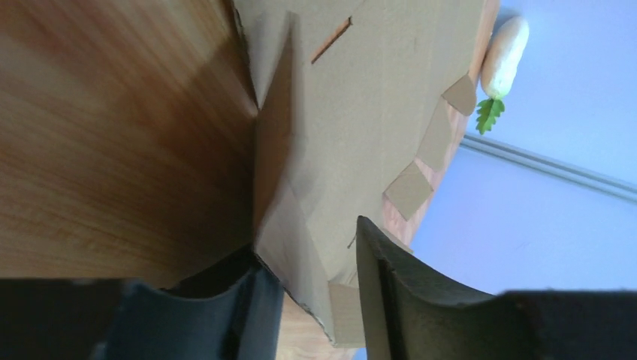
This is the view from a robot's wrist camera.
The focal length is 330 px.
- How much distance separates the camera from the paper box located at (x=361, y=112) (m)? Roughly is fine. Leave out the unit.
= 0.18
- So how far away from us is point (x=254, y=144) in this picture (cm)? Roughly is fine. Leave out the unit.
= 11
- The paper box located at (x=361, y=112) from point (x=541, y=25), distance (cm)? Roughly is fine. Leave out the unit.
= 47
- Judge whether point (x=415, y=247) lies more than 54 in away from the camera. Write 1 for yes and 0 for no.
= 0
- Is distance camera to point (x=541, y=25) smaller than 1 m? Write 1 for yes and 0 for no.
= 1
